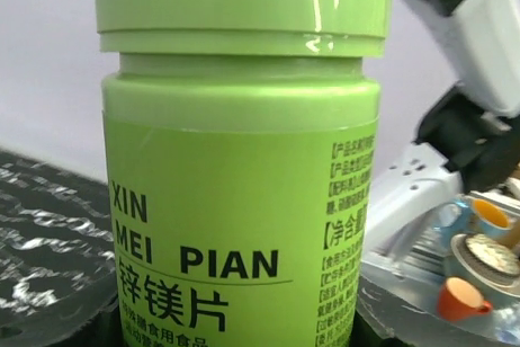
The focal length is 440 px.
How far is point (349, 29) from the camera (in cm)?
6.4
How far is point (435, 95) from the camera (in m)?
0.682
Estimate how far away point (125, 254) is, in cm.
7.8
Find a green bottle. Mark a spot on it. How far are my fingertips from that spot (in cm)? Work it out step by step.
Where the fingertips would meet: at (236, 256), depth ≈ 14.9 cm
Green bottle: at (242, 101), depth ≈ 6.0 cm
Forward = object depth − fingertip depth = 6.0 − 14.9 = -8.9 cm
Right of the fingertips ≈ 0.2 cm
Down from the fingertips ≈ -3.2 cm
Total distance = √(forward² + right² + down²) = √((-8.9)² + 0.2² + (-3.2)²) = 9.5 cm
